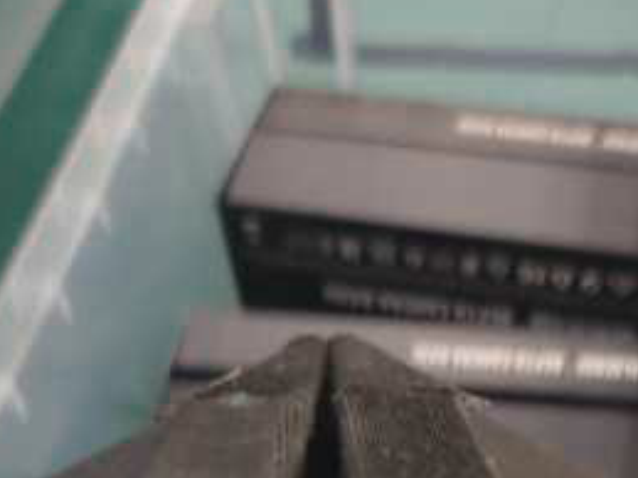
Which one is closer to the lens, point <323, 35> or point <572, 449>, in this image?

point <572, 449>

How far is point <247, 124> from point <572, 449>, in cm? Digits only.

15.6

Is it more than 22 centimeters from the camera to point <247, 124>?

Yes

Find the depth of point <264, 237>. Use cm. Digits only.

43.1

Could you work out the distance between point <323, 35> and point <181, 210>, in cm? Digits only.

8.6

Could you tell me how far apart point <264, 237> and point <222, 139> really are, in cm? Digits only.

3.4

